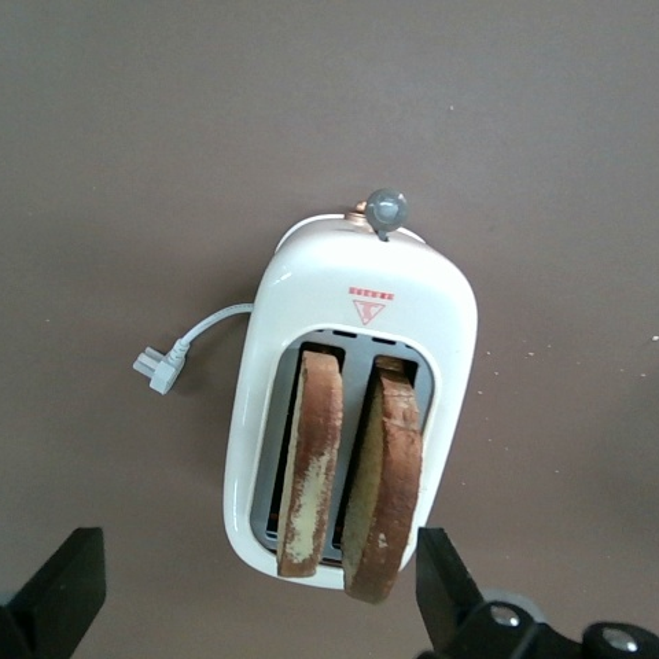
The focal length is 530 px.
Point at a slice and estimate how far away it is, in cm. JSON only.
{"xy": [316, 419], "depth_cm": 22.6}
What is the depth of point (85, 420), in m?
0.49
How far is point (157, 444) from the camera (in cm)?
49.3
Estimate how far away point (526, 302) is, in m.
0.44
